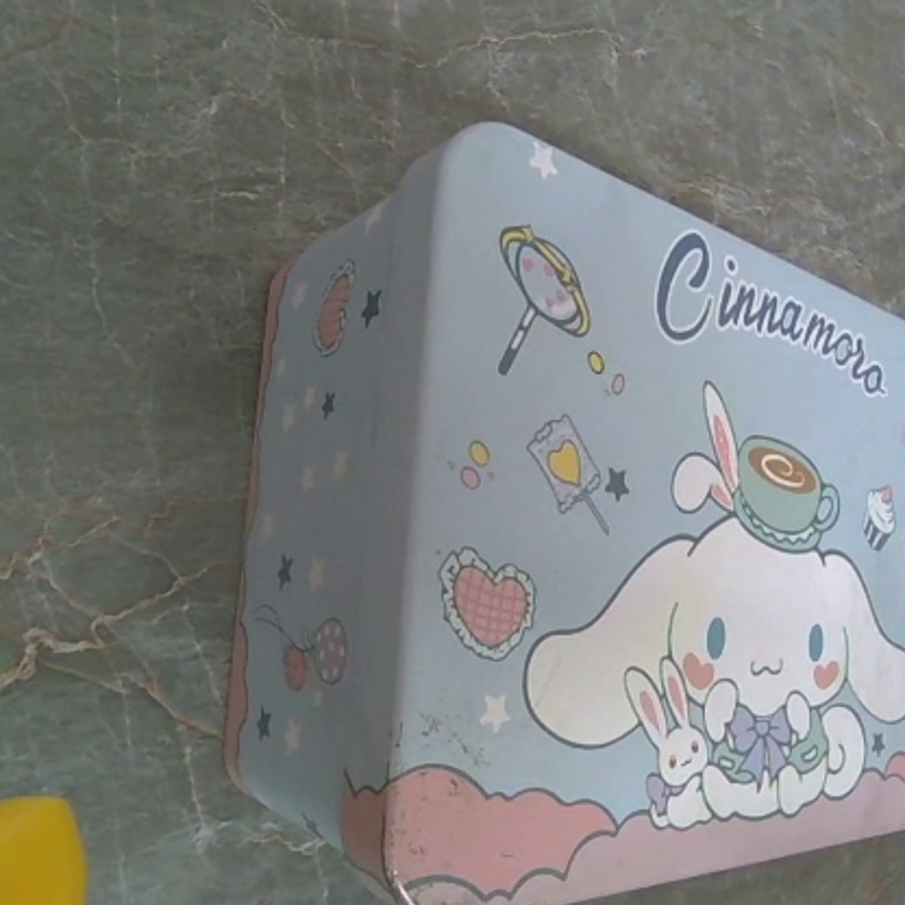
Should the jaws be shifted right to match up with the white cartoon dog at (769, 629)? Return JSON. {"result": true}
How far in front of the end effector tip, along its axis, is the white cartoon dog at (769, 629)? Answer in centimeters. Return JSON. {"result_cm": 8.4}
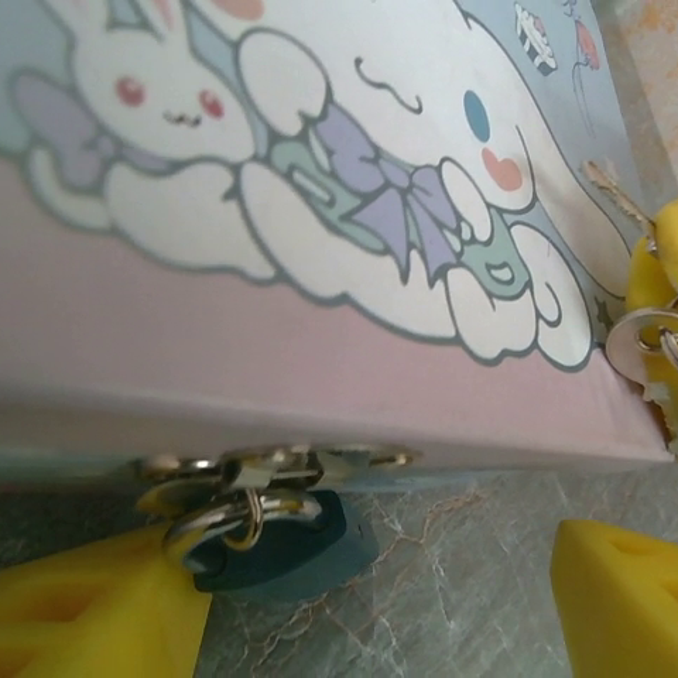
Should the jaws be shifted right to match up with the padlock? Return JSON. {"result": false}
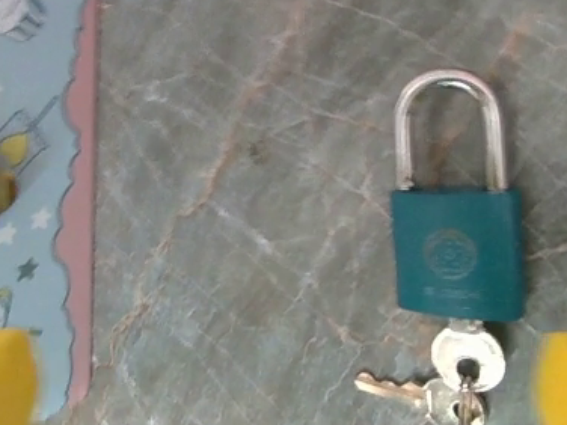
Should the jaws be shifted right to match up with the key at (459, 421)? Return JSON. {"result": true}
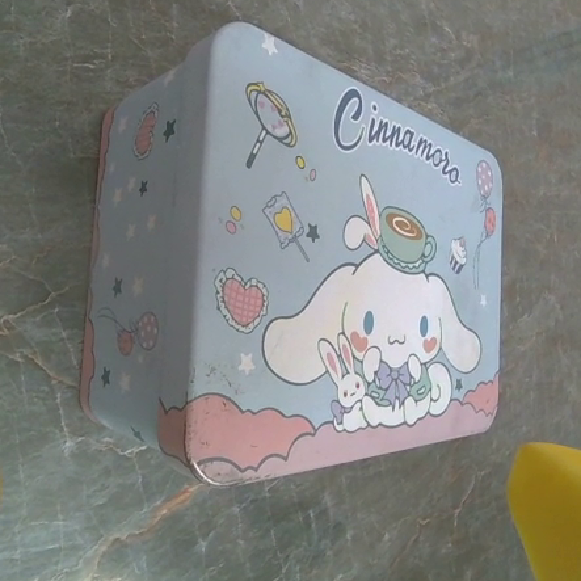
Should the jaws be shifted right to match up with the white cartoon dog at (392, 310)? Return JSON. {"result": true}
